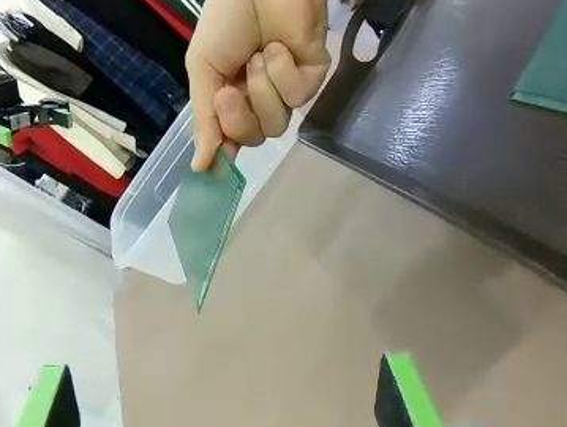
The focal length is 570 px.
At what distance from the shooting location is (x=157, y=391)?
0.688 m

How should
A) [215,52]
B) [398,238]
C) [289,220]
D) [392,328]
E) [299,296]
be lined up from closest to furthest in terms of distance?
1. [215,52]
2. [392,328]
3. [398,238]
4. [299,296]
5. [289,220]

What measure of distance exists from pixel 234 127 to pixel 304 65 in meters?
0.058

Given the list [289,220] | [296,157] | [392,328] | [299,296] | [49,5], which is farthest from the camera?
[49,5]

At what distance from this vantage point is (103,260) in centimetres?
215.7

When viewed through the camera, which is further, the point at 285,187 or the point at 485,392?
the point at 285,187

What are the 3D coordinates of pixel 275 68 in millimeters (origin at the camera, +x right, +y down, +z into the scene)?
(-4, -87, 337)

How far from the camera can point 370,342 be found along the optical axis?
460mm

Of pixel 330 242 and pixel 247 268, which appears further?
pixel 247 268

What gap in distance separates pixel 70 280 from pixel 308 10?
5.902 feet

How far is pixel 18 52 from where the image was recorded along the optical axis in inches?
67.08

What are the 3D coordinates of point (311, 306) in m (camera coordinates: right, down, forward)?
(0.028, 0.089, 0.547)

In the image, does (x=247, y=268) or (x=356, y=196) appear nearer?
(x=356, y=196)

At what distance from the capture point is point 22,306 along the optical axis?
1879mm

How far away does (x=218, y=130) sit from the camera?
1.159 feet

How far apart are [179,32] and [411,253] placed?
1511mm

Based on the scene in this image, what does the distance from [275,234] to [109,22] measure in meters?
1.334

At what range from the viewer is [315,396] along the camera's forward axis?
474 millimetres

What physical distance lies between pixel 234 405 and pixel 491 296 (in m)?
0.290

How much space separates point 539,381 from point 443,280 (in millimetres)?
129

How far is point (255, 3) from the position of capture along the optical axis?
1.102 ft

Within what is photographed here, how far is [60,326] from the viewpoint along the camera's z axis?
195.5 centimetres

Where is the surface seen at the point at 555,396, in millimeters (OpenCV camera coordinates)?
(166, 108, 307)
